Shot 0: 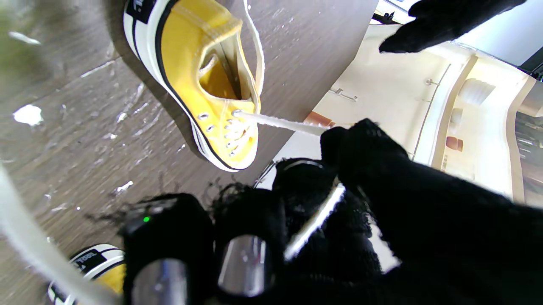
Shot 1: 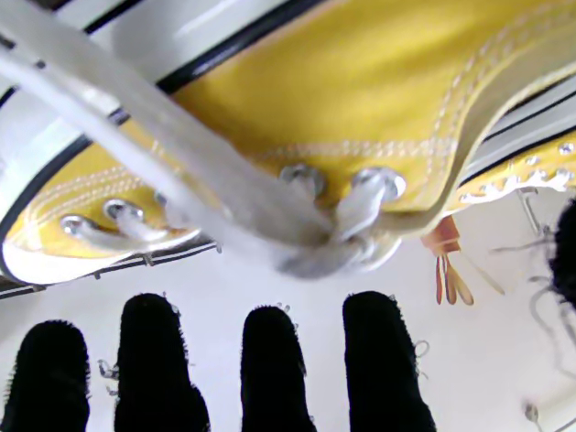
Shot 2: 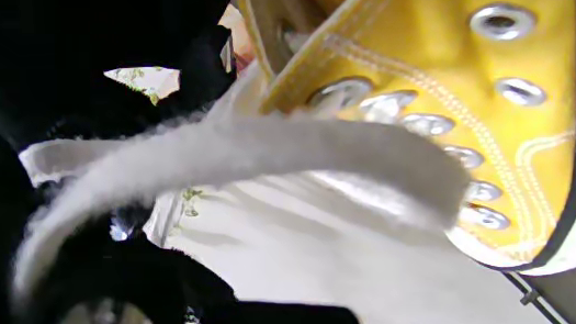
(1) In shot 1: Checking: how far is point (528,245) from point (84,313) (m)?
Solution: 0.495
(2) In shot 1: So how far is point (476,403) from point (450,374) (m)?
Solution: 0.037
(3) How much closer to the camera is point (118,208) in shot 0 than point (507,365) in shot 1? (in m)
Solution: 0.298
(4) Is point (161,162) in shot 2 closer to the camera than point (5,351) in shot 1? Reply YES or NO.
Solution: YES
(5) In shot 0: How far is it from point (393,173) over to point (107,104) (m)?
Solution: 0.184
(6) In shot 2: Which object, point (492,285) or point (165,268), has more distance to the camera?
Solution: point (492,285)
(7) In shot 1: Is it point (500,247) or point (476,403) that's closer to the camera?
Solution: point (476,403)
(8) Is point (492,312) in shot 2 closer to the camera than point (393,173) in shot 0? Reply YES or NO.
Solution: NO
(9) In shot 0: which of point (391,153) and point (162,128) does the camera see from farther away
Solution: point (162,128)
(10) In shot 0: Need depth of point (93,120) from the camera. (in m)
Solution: 0.161
